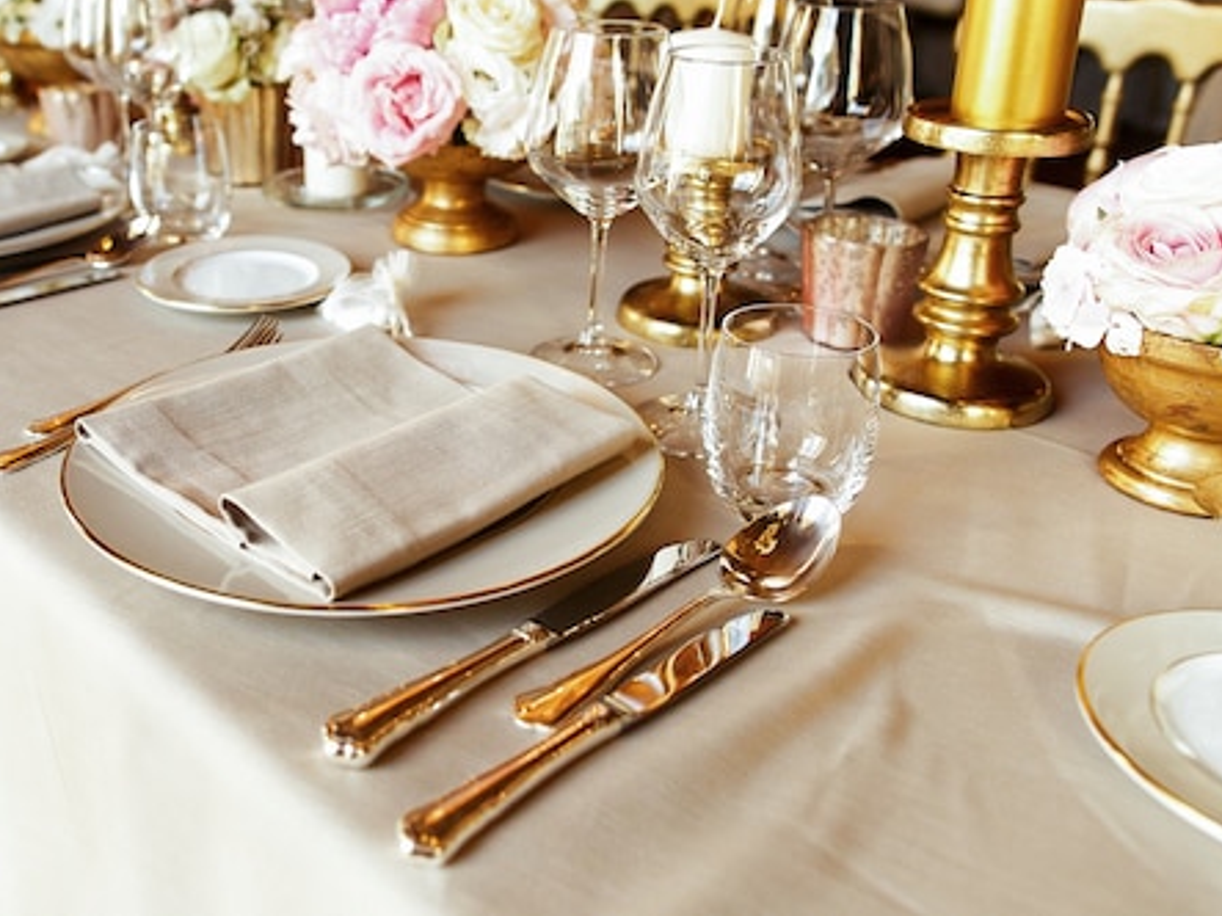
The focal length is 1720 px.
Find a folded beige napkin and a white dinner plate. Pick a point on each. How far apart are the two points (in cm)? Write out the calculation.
Folded beige napkin: at (351, 456), depth ≈ 81.3 cm
White dinner plate: at (412, 589), depth ≈ 75.7 cm
Offset in the image plane ≈ 6.1 cm
Depth offset = 81.3 − 75.7 = 5.6 cm
Straight-line distance = √(offset in the image plane² + depth offset²) = √(6.1² + 5.6²) = 8.3 cm
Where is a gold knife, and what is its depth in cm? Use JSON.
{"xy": [583, 735], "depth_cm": 69.3}
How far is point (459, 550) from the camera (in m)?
0.787
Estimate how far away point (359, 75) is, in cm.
114.8
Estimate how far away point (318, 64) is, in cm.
118.7
